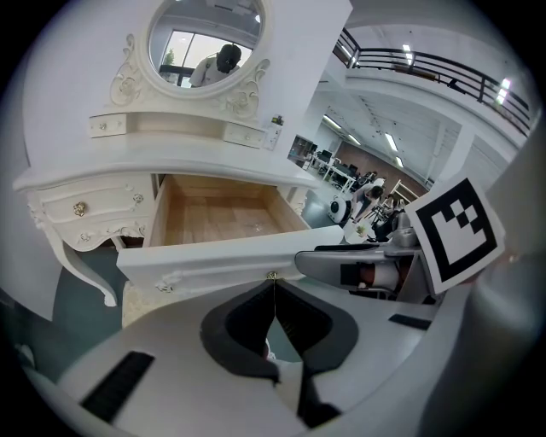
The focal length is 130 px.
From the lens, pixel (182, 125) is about 0.41 m away.
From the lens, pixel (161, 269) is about 0.13 m away.
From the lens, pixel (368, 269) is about 0.09 m away.
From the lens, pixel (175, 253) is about 0.13 m away.
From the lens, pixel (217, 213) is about 0.33 m away.
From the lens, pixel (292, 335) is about 0.08 m away.
